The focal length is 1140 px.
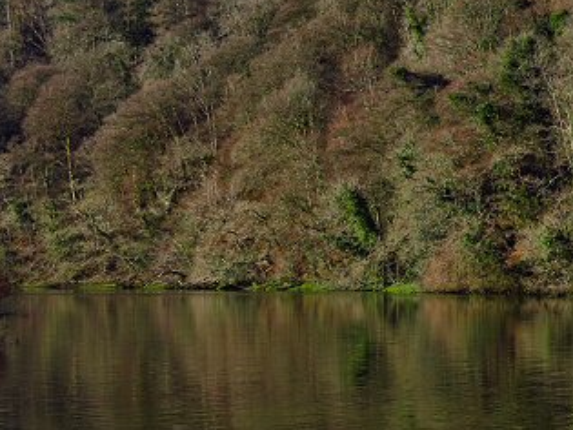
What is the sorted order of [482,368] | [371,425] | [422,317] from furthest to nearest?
1. [422,317]
2. [482,368]
3. [371,425]

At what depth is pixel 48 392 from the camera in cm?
2764

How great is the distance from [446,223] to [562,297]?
36.6 feet

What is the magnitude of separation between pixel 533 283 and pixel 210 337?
1080 inches

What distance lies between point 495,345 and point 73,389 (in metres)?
14.3

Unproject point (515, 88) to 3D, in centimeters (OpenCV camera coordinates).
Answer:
(1478, -815, 7335)

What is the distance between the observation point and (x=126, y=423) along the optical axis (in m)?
22.3

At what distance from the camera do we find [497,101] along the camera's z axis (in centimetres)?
7345

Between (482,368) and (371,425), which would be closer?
(371,425)

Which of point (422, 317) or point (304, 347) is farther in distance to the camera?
point (422, 317)

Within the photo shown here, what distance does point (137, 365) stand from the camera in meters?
33.6

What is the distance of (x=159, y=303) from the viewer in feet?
228

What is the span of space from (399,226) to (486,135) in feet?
26.8

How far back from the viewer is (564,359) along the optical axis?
31453mm

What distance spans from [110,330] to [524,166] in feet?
109

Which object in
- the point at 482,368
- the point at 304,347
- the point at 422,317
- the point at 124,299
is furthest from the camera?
the point at 124,299

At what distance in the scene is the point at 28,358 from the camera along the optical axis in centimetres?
3688

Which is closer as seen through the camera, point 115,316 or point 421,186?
point 115,316

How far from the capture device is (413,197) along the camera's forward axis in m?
72.4

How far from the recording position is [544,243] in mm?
62456

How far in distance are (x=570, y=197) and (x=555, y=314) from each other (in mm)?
16854

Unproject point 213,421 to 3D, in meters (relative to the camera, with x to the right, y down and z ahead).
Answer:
(-1.41, 4.01, 22.15)

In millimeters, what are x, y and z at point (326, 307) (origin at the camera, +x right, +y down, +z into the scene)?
(2160, 4950, 61341)
